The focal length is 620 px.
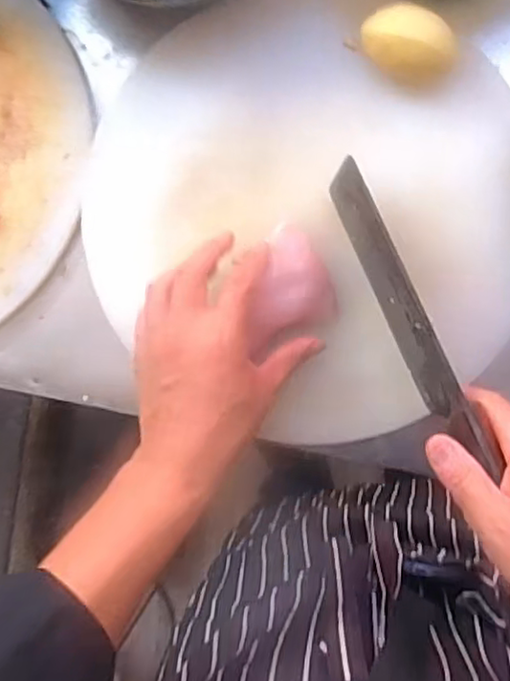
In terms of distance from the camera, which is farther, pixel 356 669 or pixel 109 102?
pixel 109 102

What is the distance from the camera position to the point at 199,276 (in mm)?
443

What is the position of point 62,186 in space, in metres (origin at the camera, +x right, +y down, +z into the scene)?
(-0.157, -0.129, 0.523)

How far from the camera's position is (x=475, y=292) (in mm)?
483

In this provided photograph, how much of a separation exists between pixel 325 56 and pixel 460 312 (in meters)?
0.236

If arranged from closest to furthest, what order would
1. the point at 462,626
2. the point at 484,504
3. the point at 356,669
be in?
the point at 484,504 < the point at 356,669 < the point at 462,626

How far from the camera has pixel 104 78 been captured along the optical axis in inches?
20.48

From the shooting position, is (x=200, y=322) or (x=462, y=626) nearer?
(x=200, y=322)

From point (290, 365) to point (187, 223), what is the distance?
147mm

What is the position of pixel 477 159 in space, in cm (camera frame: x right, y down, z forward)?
(18.0, -14.5, 46.8)

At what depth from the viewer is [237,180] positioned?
1.646 ft

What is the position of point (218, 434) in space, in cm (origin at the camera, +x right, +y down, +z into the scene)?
(-2.2, 5.8, 42.7)

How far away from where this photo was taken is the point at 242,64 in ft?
1.620

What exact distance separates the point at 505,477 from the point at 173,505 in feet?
0.680

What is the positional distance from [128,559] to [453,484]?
0.659 feet

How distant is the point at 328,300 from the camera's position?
47.7cm

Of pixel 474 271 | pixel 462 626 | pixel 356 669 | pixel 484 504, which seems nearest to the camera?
pixel 484 504

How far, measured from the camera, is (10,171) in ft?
1.706

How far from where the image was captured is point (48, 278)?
0.542 metres

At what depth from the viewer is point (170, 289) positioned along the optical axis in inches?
17.48

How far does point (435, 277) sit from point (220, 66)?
0.250m

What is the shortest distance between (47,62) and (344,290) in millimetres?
318

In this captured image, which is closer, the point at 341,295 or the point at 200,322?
the point at 200,322
